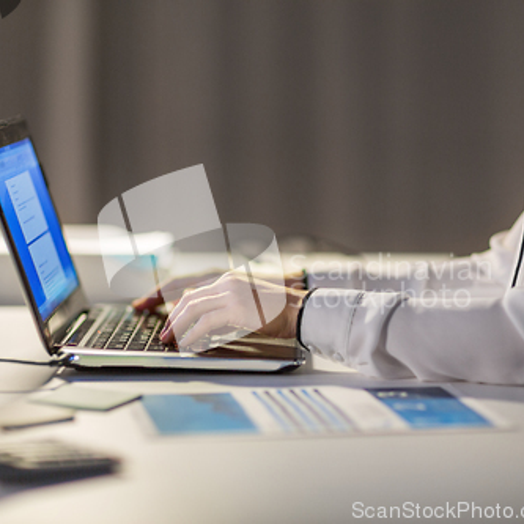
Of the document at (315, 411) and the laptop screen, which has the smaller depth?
The document.

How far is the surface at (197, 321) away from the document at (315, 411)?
Roughly 15.8 cm.

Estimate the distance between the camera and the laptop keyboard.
Roughly 95.5 cm.

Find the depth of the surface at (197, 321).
Roughly 88.9 cm.

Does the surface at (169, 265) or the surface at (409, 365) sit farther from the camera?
The surface at (169, 265).

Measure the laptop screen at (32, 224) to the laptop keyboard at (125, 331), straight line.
Roughly 13.9 cm.

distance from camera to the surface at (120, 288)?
Roughly 118.3 cm.

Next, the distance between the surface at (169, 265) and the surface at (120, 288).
Roughly 7.3 cm.

